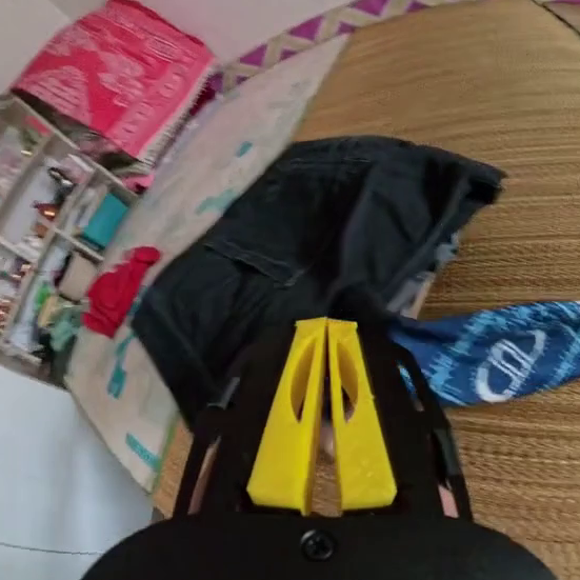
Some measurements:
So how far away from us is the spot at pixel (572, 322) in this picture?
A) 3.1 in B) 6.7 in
B
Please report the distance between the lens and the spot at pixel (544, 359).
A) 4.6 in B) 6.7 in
B
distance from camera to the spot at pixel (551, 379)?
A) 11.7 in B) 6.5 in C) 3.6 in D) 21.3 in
B
